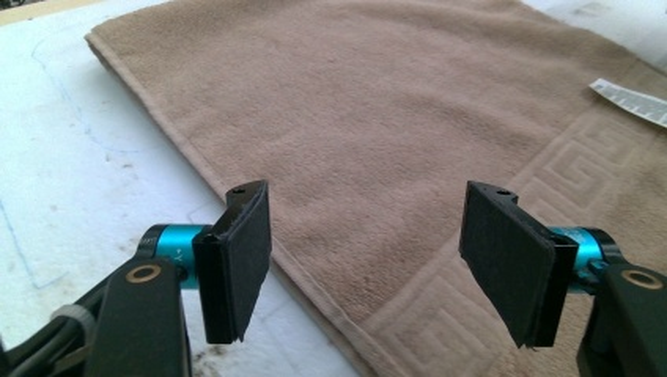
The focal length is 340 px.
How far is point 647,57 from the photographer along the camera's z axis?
31.2 cm

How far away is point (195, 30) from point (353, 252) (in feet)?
0.720

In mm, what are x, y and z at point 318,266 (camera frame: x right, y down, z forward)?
(-8, 38, 169)

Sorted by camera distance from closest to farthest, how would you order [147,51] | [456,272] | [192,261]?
[192,261]
[456,272]
[147,51]

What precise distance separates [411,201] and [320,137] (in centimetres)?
7.2

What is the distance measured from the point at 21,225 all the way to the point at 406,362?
0.199 m

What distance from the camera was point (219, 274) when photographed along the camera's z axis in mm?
70

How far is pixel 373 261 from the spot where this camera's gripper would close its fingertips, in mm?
66

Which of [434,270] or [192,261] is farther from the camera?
[434,270]

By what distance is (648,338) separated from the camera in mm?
51

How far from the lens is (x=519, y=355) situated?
14.8 cm

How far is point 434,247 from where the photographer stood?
179mm

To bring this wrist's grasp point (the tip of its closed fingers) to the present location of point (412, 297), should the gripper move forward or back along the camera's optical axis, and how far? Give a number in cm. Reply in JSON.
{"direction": "forward", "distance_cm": 4.8}

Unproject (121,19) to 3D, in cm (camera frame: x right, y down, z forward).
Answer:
(-16.2, -13.0, 25.9)

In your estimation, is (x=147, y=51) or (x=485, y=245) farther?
(x=147, y=51)

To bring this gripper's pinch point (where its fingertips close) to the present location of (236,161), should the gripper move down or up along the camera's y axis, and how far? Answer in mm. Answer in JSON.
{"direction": "up", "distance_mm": 24}

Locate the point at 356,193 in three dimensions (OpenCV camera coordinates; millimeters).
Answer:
(13, 3, 197)

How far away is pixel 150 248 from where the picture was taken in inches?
3.02

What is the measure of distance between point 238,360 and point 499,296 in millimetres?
108

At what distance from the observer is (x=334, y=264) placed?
170 mm

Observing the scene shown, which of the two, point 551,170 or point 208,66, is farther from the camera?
point 208,66

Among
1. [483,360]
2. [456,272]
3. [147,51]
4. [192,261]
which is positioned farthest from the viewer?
[147,51]

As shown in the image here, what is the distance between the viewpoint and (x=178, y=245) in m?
0.076

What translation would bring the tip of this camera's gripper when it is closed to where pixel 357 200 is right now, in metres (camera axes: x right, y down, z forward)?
(0.004, -0.001, 0.081)

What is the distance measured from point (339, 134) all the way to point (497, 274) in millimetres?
156

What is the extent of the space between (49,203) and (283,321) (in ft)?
0.466

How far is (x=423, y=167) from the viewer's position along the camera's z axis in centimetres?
21.2
